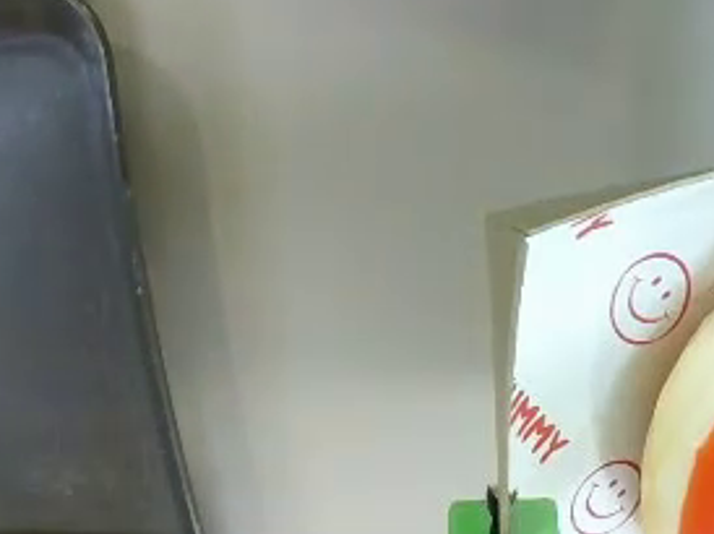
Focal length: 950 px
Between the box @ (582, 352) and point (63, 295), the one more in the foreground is the box @ (582, 352).
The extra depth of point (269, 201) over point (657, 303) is 0.19 m.
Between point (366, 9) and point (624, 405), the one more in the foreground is point (624, 405).
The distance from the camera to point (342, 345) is 0.35 m.
